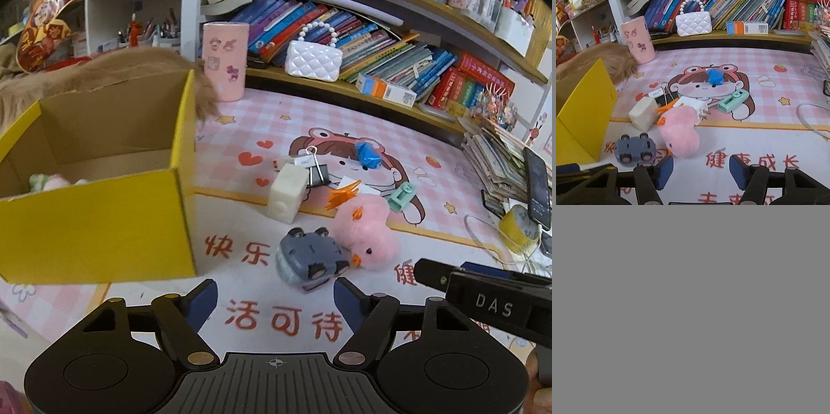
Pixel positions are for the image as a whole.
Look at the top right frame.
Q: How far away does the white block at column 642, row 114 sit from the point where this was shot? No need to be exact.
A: ~27 centimeters
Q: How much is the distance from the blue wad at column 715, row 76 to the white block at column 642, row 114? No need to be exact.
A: ~17 centimeters
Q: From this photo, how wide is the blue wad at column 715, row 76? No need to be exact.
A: ~3 centimeters
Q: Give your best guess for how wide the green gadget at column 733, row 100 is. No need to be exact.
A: ~3 centimeters
